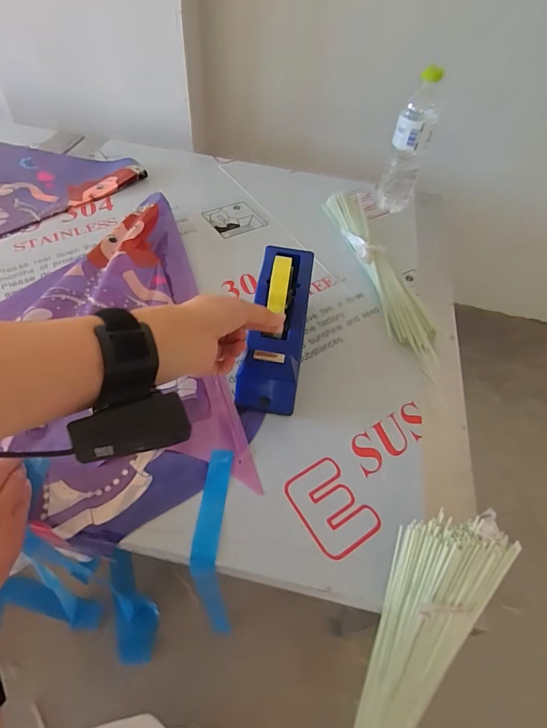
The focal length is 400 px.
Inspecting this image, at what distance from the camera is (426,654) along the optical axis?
1.157 ft

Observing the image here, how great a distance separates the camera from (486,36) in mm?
825

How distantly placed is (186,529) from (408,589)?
0.208m

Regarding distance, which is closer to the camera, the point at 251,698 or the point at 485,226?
the point at 251,698

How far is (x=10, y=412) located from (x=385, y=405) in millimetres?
399

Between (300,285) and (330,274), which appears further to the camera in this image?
(330,274)

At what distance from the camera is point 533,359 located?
1199 millimetres

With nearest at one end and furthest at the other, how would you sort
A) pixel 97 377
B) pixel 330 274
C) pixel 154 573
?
pixel 97 377, pixel 330 274, pixel 154 573

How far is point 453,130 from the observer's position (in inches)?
39.80

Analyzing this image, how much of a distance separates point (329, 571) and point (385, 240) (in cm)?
64.3

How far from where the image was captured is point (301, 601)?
0.759m

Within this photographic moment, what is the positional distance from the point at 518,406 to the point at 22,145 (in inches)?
54.34

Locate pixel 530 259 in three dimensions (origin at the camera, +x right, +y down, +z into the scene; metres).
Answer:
(0.785, -0.318, 1.221)

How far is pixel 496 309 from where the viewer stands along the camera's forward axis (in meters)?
1.314

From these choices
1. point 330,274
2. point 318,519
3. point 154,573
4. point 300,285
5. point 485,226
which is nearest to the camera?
point 318,519

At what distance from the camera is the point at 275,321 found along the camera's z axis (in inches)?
15.40

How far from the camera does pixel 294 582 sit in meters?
0.369

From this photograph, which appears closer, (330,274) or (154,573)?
(330,274)

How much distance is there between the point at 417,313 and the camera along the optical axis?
568mm

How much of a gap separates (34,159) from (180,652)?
99.0 cm

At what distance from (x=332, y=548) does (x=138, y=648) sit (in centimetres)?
50.8

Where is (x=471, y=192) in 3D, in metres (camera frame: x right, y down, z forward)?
(0.578, -0.500, 1.164)

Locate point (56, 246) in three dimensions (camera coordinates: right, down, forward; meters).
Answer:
(-0.350, -0.191, 0.646)
